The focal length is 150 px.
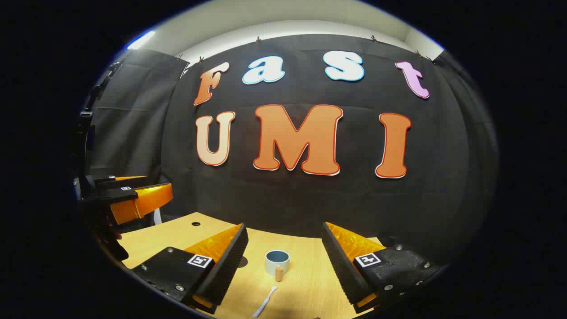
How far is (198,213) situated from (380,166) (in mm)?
973

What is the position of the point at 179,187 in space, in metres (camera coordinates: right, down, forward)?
(-0.625, 0.184, 0.684)

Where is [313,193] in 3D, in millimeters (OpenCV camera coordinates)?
(117, 148, 534)

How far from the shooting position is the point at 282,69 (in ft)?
1.784

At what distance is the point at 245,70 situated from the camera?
0.596 metres

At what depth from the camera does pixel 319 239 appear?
0.535m

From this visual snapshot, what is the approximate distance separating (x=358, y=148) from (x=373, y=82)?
34.5 cm

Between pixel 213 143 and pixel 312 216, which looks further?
pixel 213 143

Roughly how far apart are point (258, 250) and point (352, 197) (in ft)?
1.425

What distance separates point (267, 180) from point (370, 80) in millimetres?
663

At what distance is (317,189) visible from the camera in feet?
1.737

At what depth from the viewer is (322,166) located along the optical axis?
51.7 cm

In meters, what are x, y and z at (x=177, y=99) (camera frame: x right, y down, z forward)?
(-0.733, -0.484, 0.720)

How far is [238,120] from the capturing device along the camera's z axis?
60.9cm

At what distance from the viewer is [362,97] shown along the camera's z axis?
18.08 inches

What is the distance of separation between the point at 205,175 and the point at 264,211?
0.382 metres

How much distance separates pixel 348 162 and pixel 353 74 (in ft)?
1.412

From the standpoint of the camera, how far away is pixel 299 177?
1.792ft

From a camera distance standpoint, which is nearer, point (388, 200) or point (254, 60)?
point (388, 200)

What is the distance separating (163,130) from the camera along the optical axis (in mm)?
737

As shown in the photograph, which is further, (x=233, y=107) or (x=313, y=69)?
(x=233, y=107)

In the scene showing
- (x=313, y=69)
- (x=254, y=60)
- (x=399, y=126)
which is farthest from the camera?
(x=254, y=60)

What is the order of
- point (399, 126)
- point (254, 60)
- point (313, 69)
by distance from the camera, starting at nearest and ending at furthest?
1. point (399, 126)
2. point (313, 69)
3. point (254, 60)
